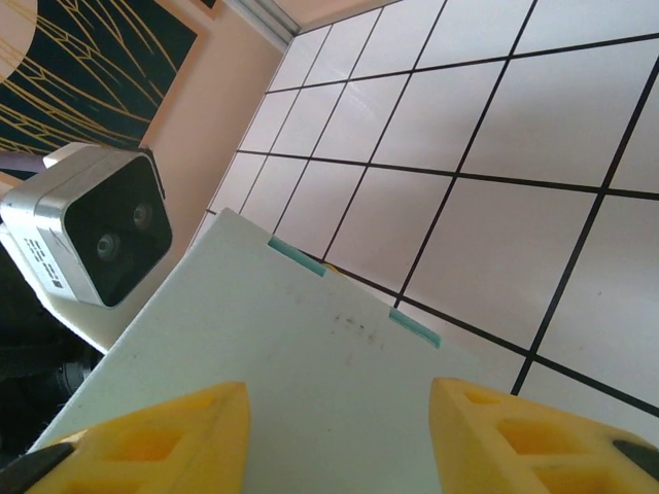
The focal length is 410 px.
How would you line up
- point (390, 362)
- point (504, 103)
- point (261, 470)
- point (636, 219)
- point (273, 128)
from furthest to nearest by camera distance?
point (273, 128)
point (504, 103)
point (636, 219)
point (390, 362)
point (261, 470)

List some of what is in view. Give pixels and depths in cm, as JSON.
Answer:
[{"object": "flat panel", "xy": [309, 360], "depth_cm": 11.0}]

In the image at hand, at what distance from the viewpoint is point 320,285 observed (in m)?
0.124

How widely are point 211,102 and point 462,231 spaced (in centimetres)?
51.5

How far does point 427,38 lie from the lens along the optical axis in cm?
38.8

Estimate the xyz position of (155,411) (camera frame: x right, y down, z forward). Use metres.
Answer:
(-0.032, 0.030, 0.075)

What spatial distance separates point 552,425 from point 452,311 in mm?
199

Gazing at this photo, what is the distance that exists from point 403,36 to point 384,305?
37.8cm

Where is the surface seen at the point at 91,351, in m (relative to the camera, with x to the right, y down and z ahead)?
(-0.113, 0.047, 0.191)

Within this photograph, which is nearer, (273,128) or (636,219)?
(636,219)

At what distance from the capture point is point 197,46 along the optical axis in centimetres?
61.9

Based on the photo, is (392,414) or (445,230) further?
(445,230)

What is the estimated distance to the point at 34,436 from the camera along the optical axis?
0.205m

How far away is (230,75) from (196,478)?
689 millimetres

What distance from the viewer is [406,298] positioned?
29.3 centimetres

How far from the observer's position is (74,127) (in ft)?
1.823

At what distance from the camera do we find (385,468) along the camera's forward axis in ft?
0.341

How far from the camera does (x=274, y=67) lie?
694 mm
